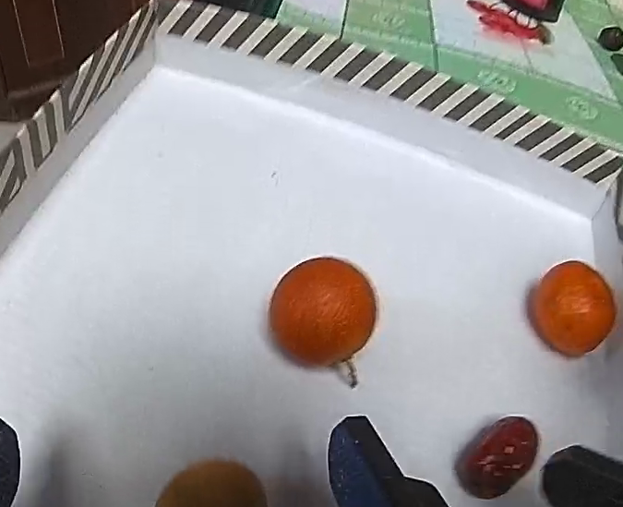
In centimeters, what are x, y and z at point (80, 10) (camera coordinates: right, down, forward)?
(-55.9, -63.5, 128.0)

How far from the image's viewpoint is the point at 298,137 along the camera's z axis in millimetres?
235

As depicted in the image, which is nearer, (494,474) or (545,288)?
(494,474)

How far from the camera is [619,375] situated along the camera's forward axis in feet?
0.602

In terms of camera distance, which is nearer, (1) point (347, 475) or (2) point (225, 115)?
(1) point (347, 475)

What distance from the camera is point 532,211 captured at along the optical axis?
0.789 ft

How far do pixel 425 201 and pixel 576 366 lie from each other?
0.287ft

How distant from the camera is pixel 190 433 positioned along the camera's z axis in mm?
148

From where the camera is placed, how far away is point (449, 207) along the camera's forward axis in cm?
22.9

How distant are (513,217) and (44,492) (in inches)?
8.03

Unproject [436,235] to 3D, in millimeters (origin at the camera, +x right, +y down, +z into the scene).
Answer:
(49, -7, 217)

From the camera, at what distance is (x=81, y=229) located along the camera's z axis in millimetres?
182

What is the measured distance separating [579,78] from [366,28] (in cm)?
15.0

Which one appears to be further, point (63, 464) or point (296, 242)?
point (296, 242)

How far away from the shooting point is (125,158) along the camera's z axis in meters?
0.207

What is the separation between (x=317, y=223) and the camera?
207 millimetres

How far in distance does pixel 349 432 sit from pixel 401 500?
0.077 ft

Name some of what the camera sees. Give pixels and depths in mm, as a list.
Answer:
- white foam tray (201, 153): 217 mm
